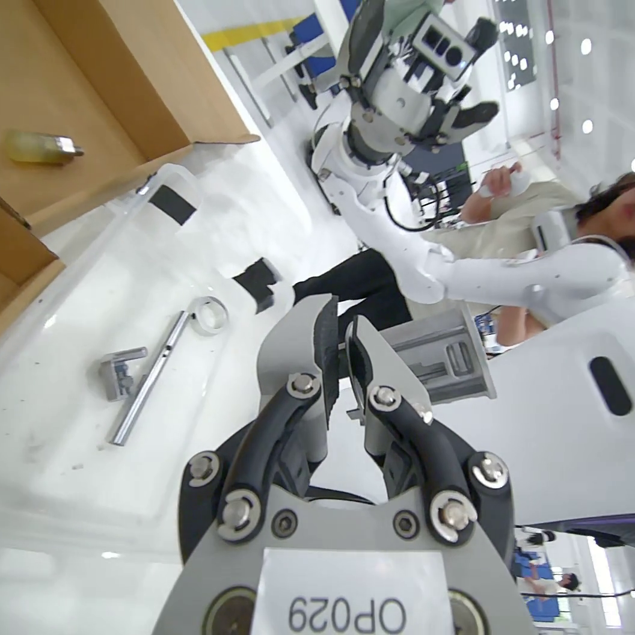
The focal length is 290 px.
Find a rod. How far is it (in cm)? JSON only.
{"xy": [124, 429], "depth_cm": 25.4}
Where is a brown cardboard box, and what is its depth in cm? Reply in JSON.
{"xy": [116, 76], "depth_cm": 28.1}
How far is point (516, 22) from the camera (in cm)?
455.0
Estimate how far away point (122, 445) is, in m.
0.250
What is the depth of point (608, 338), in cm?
32.0
